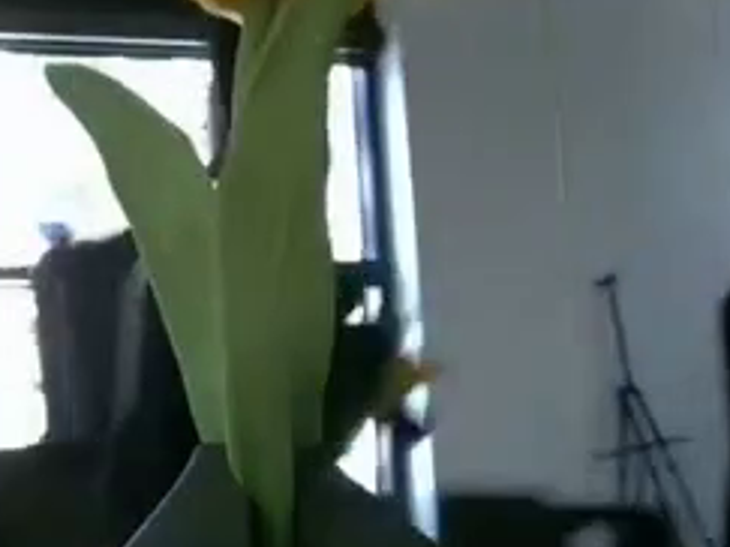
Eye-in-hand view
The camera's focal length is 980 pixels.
the spot at pixel x=551, y=296 observed depth - 321 cm
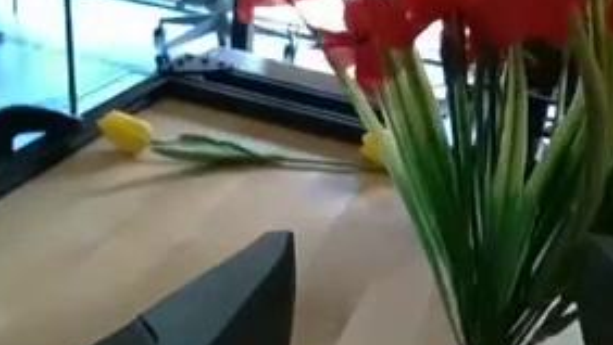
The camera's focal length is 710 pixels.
the spot at pixel x=157, y=118 observed depth - 73 cm
